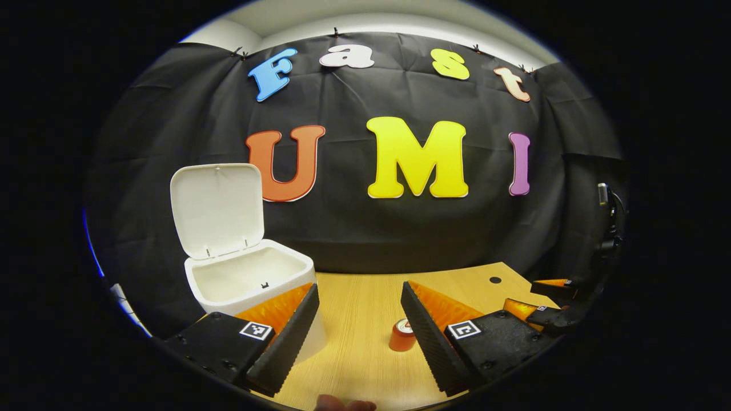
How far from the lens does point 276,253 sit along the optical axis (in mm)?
338

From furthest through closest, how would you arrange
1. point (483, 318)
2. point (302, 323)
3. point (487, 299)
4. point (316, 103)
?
point (316, 103) → point (487, 299) → point (302, 323) → point (483, 318)

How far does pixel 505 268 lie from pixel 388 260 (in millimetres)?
558

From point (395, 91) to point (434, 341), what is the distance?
0.726 m

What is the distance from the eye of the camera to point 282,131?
55.7cm

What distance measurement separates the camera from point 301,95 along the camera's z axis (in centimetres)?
53.4

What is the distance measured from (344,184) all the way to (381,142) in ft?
0.647

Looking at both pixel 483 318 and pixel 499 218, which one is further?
pixel 499 218

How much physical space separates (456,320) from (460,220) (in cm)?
57.7

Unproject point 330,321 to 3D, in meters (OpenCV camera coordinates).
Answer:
(-0.097, 0.360, 0.429)

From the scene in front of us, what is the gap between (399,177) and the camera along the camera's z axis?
1.860 ft

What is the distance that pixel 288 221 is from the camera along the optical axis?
605 millimetres

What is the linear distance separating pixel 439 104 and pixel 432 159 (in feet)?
0.834

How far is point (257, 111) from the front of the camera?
1.779ft

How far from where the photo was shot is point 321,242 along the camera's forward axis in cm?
61.5

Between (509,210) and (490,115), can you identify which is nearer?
(490,115)

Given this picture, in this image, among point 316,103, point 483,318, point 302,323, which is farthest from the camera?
point 316,103

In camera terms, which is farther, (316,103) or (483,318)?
(316,103)

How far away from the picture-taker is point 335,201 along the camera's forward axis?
58.8 centimetres

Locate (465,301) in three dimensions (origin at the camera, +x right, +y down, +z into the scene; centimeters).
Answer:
(33.5, 34.0, 46.7)

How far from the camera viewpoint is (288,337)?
0.227 ft

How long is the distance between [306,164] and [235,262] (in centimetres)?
41.0

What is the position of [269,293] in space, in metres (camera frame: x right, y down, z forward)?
(-0.126, 0.125, 0.197)
